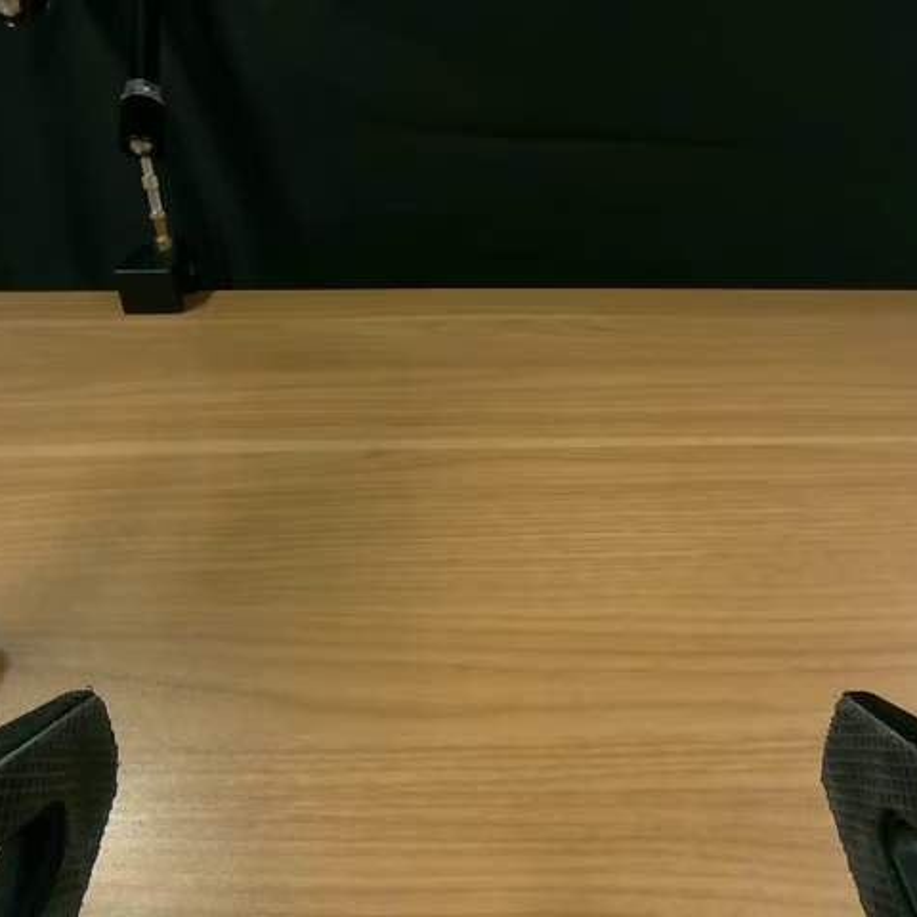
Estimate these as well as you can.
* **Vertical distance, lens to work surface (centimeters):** 23.1
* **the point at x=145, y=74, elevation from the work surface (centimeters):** 15.3
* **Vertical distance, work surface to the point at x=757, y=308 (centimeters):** 0.0
